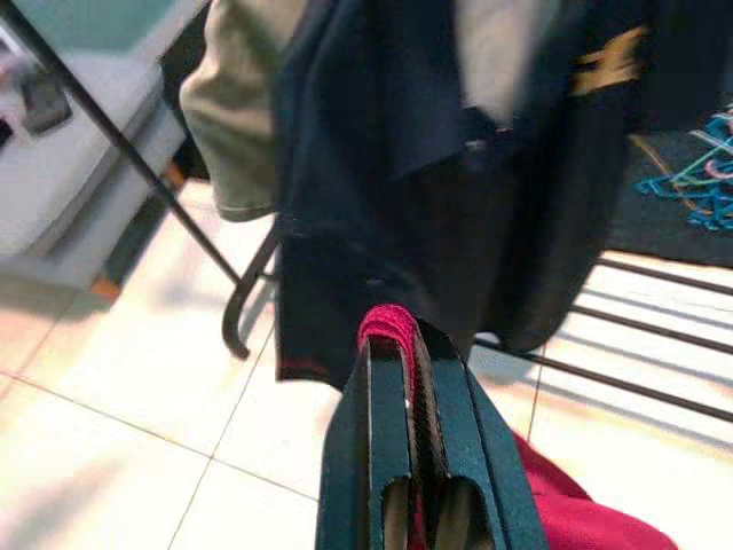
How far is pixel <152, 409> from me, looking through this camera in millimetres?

908

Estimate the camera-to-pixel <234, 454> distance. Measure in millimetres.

840

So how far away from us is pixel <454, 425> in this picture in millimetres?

72

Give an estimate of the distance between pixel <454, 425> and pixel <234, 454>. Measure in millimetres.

875

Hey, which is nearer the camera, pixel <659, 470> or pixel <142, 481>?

pixel <659, 470>

